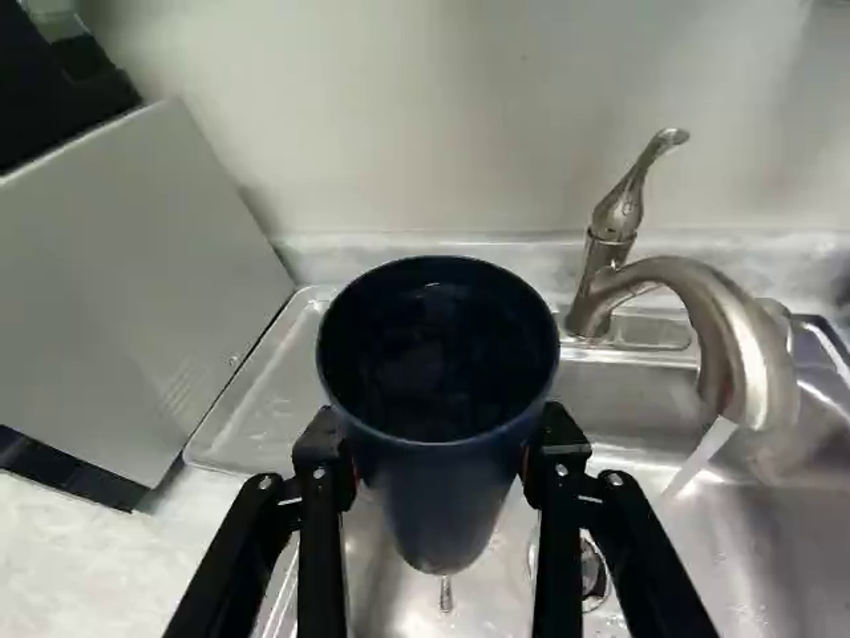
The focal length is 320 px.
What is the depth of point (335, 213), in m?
0.512
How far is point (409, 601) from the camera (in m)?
0.434
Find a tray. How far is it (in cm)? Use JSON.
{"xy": [266, 398], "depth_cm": 44.8}
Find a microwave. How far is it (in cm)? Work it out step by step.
Pixel: (145, 294)
Endpoints: (148, 105), (148, 505)
Apparent span = 505 - 105 = 400 px
Real span: about 45.1 cm
Distance = focal length * real span / apparent span = 320 * 45.1 / 400 = 36.1 cm
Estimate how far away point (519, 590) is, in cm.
43.6
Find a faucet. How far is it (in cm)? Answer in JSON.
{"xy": [723, 332], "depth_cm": 19.0}
